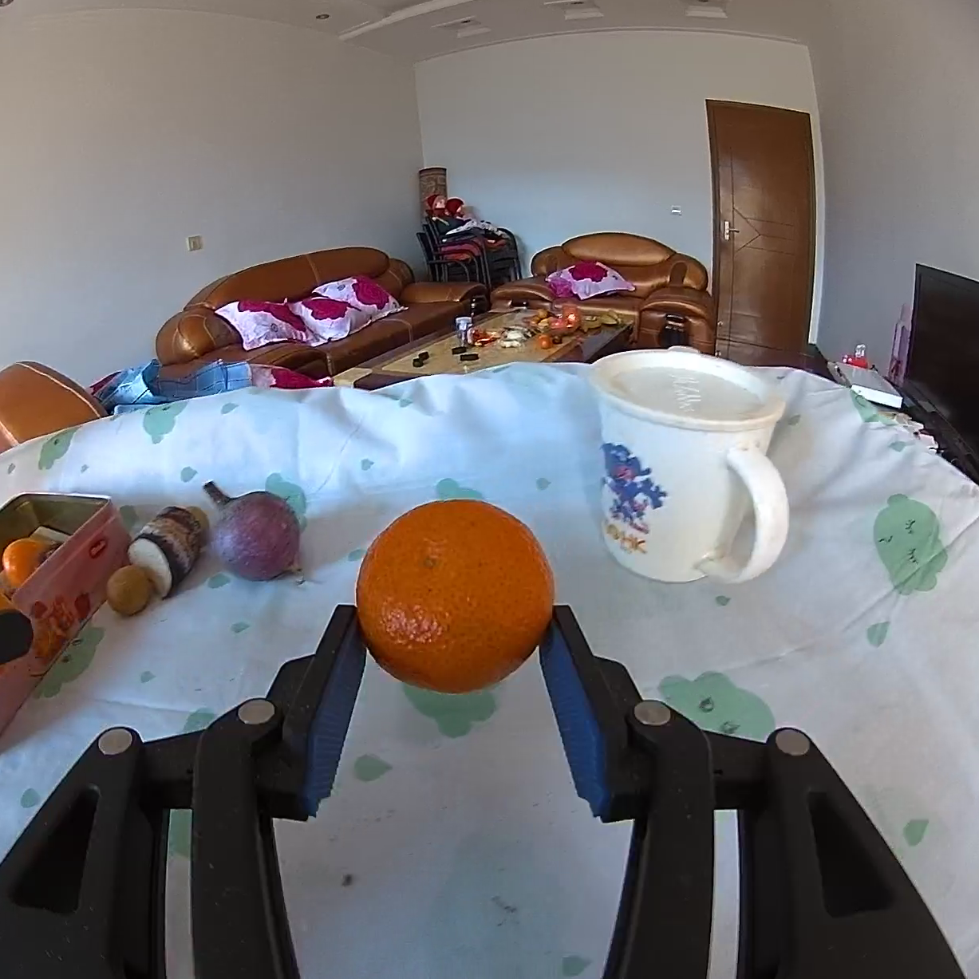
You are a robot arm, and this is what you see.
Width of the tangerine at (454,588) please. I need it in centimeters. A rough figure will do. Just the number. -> 4
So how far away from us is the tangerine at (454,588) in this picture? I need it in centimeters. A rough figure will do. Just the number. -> 10
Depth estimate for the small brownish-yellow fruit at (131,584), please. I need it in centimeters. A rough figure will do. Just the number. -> 24
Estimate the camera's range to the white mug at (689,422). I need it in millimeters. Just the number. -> 178
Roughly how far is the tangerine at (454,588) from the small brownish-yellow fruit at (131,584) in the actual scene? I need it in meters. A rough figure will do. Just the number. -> 0.23
